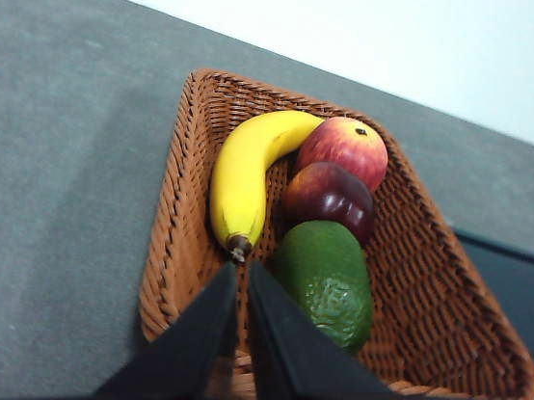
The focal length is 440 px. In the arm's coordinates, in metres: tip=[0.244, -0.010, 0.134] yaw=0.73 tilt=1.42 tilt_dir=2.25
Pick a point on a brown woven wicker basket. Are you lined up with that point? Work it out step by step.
Brown woven wicker basket: at (175, 190)
Spot straight below the gripper: below the picture
Offset right in the picture ≈ -0.022 m
Offset up in the picture ≈ 0.108 m
Picture right, in the arm's axes = (cos(yaw), sin(yaw)) = (cos(0.73), sin(0.73)) = (0.745, 0.667)
Picture up, in the arm's axes = (-sin(yaw), cos(yaw)) = (-0.667, 0.745)
Move = offset right × picture right + offset up × picture up = -0.022 × (0.745, 0.667) + 0.108 × (-0.667, 0.745) = (-0.088, 0.066) m
Goal = tip + move = (0.244, -0.010) + (-0.088, 0.066) = (0.156, 0.056) m
Distance to move = √((-0.088)² + 0.066²) = 0.110 m
Lined up (within 0.02 m)? 0.110 ≥ 0.02, so no
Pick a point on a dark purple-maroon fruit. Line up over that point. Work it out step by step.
Dark purple-maroon fruit: at (332, 200)
Spot straight below the gripper: below the picture
Offset right in the picture ≈ 0.078 m
Offset up in the picture ≈ 0.146 m
Picture right, in the arm's axes = (cos(yaw), sin(yaw)) = (cos(0.73), sin(0.73)) = (0.745, 0.667)
Picture up, in the arm's axes = (-sin(yaw), cos(yaw)) = (-0.667, 0.745)
Move = offset right × picture right + offset up × picture up = 0.078 × (0.745, 0.667) + 0.146 × (-0.667, 0.745) = (-0.039, 0.161) m
Goal = tip + move = (0.244, -0.010) + (-0.039, 0.161) = (0.205, 0.151) m
Distance to move = √((-0.039)² + 0.161²) = 0.166 m
Lined up to begin with (within 0.02 m)? 0.166 ≥ 0.02, so no
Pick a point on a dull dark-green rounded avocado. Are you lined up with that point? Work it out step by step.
Dull dark-green rounded avocado: at (327, 282)
Spot straight below the gripper: below the picture
Offset right in the picture ≈ 0.063 m
Offset up in the picture ≈ 0.072 m
Picture right, in the arm's axes = (cos(yaw), sin(yaw)) = (cos(0.73), sin(0.73)) = (0.745, 0.667)
Picture up, in the arm's axes = (-sin(yaw), cos(yaw)) = (-0.667, 0.745)
Move = offset right × picture right + offset up × picture up = 0.063 × (0.745, 0.667) + 0.072 × (-0.667, 0.745) = (-0.001, 0.096) m
Goal = tip + move = (0.244, -0.010) + (-0.001, 0.096) = (0.243, 0.086) m
Distance to move = √((-0.001)² + 0.096²) = 0.096 m
Lined up (within 0.02 m)? 0.096 ≥ 0.02, so no
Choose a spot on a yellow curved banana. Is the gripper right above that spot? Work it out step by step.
Yellow curved banana: at (245, 173)
Spot straight below the gripper: below the picture
Offset right in the picture ≈ 0.021 m
Offset up in the picture ≈ 0.160 m
Picture right, in the arm's axes = (cos(yaw), sin(yaw)) = (cos(0.73), sin(0.73)) = (0.745, 0.667)
Picture up, in the arm's axes = (-sin(yaw), cos(yaw)) = (-0.667, 0.745)
Move = offset right × picture right + offset up × picture up = 0.021 × (0.745, 0.667) + 0.160 × (-0.667, 0.745) = (-0.091, 0.133) m
Goal = tip + move = (0.244, -0.010) + (-0.091, 0.133) = (0.153, 0.123) m
Distance to move = √((-0.091)² + 0.133²) = 0.161 m
Lined up (within 0.02 m)? 0.161 ≥ 0.02, so no
